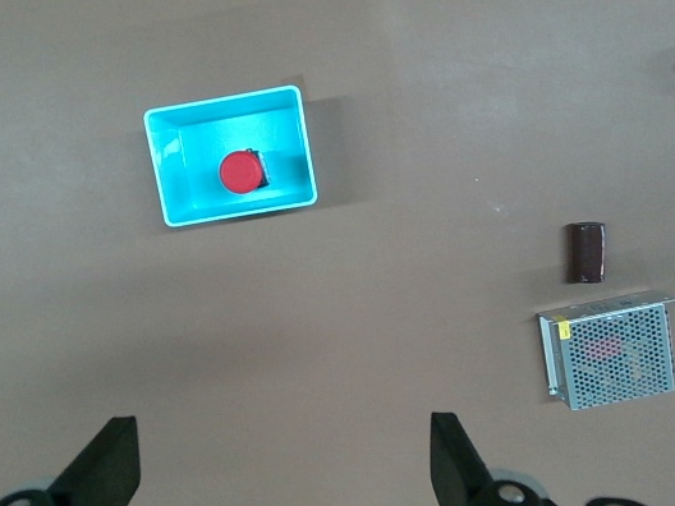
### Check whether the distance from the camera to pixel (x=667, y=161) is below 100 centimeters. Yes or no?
yes

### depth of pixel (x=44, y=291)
53 centimeters

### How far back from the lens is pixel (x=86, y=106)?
50 centimeters

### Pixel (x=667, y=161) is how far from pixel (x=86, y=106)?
61 centimeters

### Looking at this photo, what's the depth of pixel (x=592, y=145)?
52 centimeters

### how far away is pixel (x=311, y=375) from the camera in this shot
56 centimeters

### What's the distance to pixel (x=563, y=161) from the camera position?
52 centimeters

